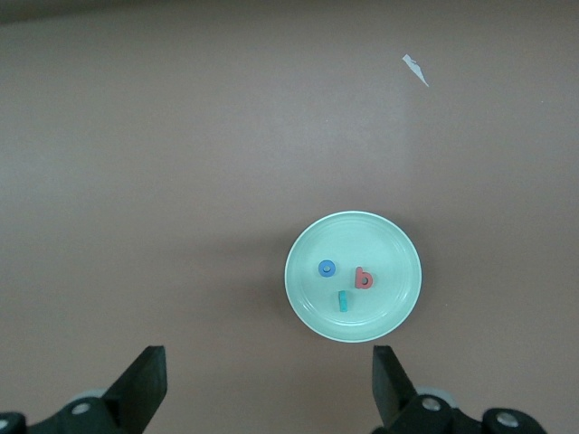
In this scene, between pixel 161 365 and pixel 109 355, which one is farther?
pixel 109 355

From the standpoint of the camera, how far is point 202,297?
552 millimetres

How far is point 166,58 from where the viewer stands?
1.673 ft

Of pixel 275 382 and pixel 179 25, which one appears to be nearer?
pixel 179 25

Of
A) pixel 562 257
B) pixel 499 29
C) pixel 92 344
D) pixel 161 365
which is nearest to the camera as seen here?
pixel 161 365

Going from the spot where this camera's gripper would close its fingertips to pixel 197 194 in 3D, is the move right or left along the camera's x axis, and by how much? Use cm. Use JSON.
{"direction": "left", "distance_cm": 13.3}

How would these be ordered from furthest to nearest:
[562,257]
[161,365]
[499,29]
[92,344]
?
[92,344], [562,257], [499,29], [161,365]

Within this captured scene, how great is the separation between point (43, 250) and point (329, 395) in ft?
1.694

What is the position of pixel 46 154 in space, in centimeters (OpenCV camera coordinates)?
(-38.2, -10.4, 54.0)

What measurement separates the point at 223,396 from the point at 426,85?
1.878 ft

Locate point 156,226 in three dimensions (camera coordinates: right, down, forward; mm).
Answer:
(-211, 9, 543)

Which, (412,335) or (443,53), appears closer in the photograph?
(443,53)

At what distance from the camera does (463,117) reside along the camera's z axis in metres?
0.493

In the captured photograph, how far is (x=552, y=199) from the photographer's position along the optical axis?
19.59 inches

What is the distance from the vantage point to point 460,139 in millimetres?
497

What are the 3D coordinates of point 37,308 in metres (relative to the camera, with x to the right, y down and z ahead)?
(-0.422, 0.145, 0.575)

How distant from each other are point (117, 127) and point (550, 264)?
2.218 ft

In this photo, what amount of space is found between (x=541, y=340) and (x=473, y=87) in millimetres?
390

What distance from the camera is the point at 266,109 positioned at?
509 millimetres

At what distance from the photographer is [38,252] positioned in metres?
0.562

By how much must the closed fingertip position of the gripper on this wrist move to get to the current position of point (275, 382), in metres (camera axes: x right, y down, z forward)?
(-0.017, 0.197, 0.398)

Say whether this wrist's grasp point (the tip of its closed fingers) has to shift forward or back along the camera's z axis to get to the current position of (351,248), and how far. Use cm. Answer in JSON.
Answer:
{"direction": "forward", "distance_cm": 35.6}

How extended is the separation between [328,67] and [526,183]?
12.92 inches

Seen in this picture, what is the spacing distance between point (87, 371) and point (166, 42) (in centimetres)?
54.3

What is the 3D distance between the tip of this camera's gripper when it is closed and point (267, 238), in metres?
0.372

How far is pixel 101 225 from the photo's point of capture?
549mm

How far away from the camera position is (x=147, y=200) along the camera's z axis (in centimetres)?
53.8
